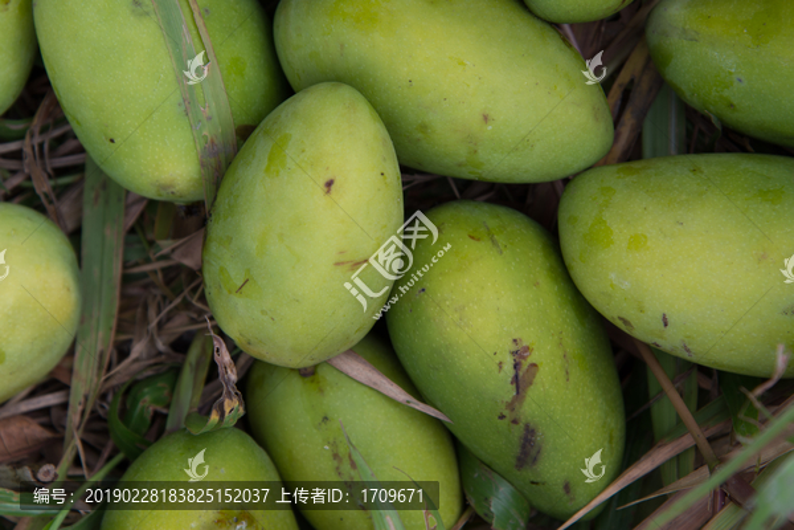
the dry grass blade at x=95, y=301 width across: 1.4 cm
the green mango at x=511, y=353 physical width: 6.7 cm
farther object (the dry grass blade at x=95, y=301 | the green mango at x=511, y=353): the dry grass blade
